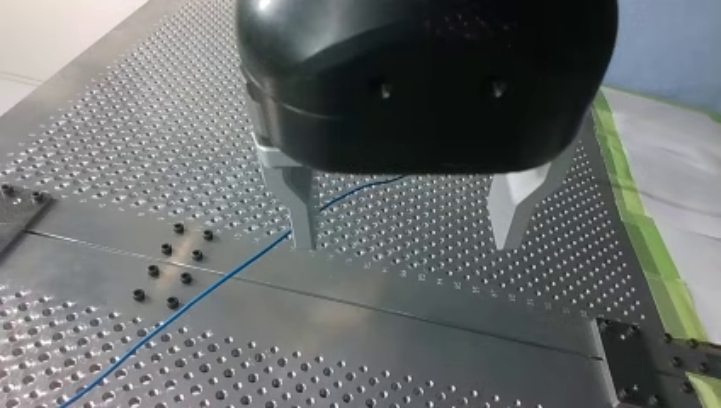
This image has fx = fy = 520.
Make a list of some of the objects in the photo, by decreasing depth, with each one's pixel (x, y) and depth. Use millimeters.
1. green tape: [674, 303]; 599 mm
2. black metal bracket: [640, 369]; 511 mm

